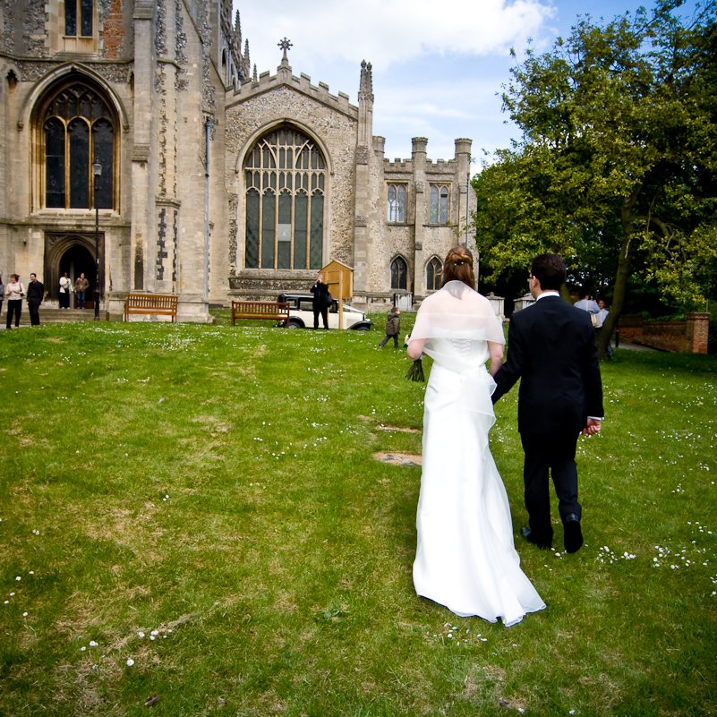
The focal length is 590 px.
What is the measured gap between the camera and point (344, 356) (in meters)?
13.5

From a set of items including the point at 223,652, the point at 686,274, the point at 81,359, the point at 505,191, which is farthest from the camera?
the point at 505,191

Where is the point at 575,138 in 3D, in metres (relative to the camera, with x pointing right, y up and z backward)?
(6.05, 6.14, -16.53)

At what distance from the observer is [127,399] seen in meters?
8.68

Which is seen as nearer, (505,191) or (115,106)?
(505,191)

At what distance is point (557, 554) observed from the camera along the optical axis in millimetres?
4723

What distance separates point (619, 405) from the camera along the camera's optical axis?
1043 cm

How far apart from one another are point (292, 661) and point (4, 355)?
10.2 m

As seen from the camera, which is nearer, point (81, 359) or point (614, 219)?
point (81, 359)

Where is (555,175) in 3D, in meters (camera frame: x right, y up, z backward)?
(5.27, 4.89, -15.86)

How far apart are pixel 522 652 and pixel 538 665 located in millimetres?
136

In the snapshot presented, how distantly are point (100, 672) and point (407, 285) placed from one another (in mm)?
38837

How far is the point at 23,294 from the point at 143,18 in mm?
11998

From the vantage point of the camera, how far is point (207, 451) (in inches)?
271

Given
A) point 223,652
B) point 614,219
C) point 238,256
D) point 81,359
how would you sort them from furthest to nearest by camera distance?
point 238,256 → point 614,219 → point 81,359 → point 223,652

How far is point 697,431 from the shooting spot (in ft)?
29.4

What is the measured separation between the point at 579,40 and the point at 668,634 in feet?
57.9

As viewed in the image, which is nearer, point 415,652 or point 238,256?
point 415,652

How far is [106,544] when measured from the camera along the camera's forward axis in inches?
186

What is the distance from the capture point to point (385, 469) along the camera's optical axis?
6.55m

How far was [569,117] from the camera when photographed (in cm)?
1608

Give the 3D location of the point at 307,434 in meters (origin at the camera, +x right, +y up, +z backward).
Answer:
(-0.66, -0.99, -7.70)

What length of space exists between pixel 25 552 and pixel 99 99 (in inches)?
961
